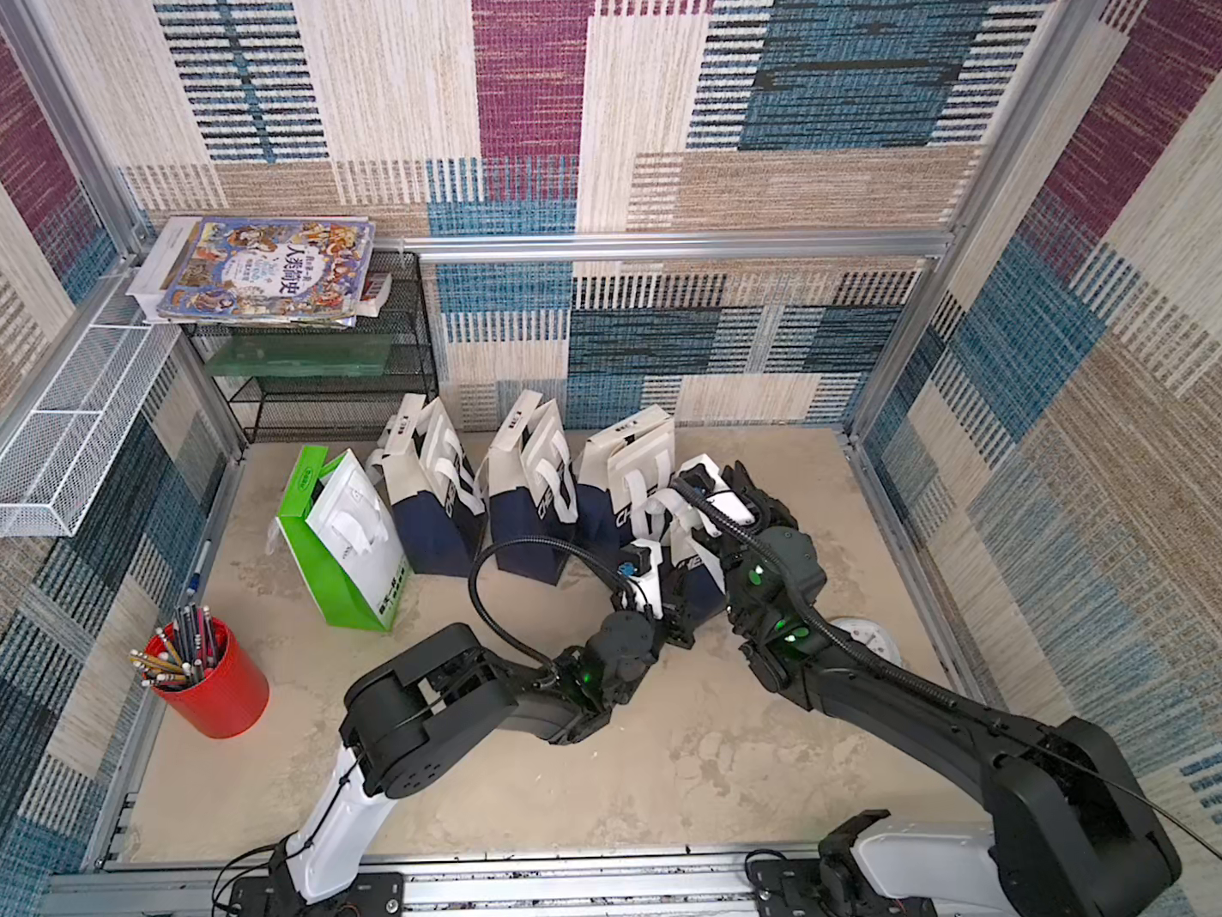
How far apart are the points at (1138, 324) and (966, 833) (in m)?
0.571
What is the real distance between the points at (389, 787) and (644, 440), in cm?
51.9
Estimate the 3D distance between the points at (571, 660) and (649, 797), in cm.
22.4
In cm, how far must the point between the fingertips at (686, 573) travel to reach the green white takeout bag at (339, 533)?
45.4
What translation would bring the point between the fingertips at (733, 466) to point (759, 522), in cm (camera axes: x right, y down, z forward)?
0.2, 6.5, -8.2
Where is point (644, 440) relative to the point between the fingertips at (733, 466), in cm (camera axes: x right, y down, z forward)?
-10.1, -3.5, 4.4
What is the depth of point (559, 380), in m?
1.191
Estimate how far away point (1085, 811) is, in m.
0.467
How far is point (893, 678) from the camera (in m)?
0.552
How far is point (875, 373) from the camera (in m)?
1.171
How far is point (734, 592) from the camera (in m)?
0.682
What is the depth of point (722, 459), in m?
1.200
